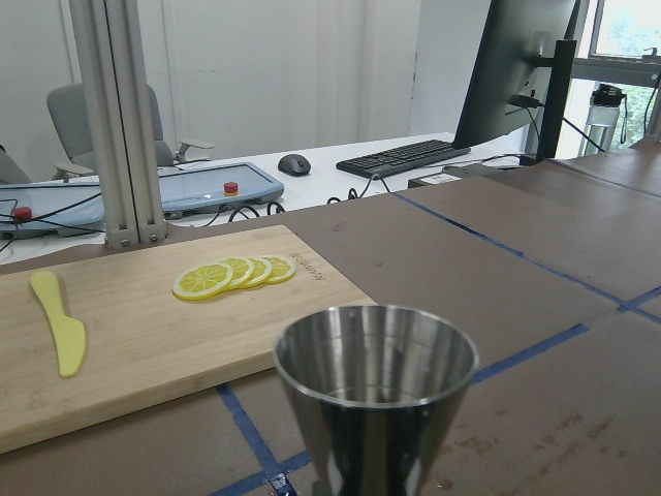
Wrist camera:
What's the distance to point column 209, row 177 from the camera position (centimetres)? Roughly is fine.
110 cm
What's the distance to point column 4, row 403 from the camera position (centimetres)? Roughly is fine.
32 cm
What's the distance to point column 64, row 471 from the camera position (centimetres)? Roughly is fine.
30 cm
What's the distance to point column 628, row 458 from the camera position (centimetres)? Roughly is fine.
31 cm
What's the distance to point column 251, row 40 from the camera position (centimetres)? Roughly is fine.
248 cm
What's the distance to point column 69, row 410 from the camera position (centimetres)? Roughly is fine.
32 cm
